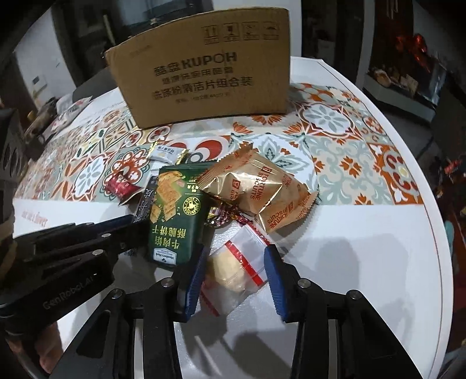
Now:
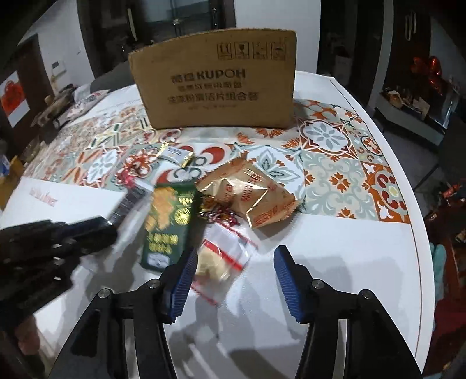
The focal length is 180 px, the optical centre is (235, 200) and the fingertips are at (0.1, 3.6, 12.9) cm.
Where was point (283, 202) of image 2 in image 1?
[298, 197]
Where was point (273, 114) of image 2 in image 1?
[269, 99]
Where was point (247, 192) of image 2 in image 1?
[258, 189]
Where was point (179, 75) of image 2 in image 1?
[162, 66]
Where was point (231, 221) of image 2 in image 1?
[242, 221]
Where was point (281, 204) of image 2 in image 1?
[297, 200]
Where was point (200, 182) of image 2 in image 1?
[201, 179]
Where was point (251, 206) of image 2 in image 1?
[264, 205]
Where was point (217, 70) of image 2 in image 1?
[205, 56]
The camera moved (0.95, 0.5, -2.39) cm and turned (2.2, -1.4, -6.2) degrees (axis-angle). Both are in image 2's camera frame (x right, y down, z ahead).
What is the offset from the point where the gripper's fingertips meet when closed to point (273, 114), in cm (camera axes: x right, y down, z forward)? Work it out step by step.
In image 1: (269, 99)
Lens distortion: too large to triangulate
Depth ≈ 23.3 cm
Right of the camera ≈ 5.4 cm
Down from the camera ≈ -12.4 cm
From the fingertips = (right, down, depth) - fingertips = (5.4, -12.4, 23.3) - (0.1, 3.6, 12.9) = (5.3, -16.0, 10.4) cm
Would closing now pinch that exact spot? no
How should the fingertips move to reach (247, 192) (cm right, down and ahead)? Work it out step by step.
In image 1: (258, 189)
Lens distortion: small
Without the rotation = (258, 189) rotated by (-2.2, 1.4, 6.2) degrees = (263, 199)
Parallax in x = 263 - 247 = 16 px
Pixels from centre = 263 - 235 = 28 px
Depth = (focal length * move right - pixels from centre * move ahead) / parallax = (180 * 0.95 - 28 * (-2.39)) / 16 = (171 - (-66.92)) / 16 = 237.92 / 16 = 14.9 cm
Right of the camera = (x - centre x) * depth / focal length = (247 - 235) * 14.9 / 180 = 1.0 cm
Down from the camera = (y - centre y) * depth / focal length = (192 - 200) * 14.9 / 180 = -0.7 cm
From the fingertips = (right, down, depth) - fingertips = (1.0, -0.7, 14.9) - (0.1, 3.6, 12.9) = (0.9, -4.3, 2.0) cm
Would closing now pinch that exact spot? no
